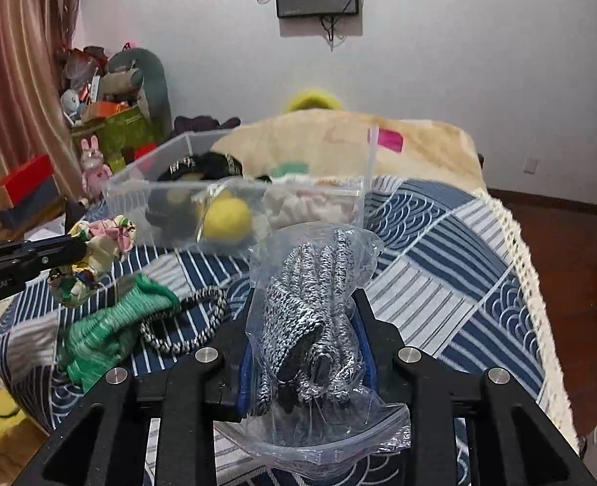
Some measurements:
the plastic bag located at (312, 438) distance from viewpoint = 7.9 centimeters
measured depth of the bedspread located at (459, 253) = 20.9 centimeters
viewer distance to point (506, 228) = 24.0 centimeters
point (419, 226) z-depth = 23.7 centimeters
